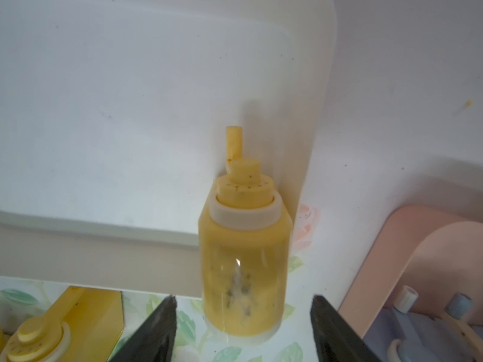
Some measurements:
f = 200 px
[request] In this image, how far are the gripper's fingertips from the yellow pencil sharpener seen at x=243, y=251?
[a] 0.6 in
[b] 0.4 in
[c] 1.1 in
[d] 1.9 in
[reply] [c]
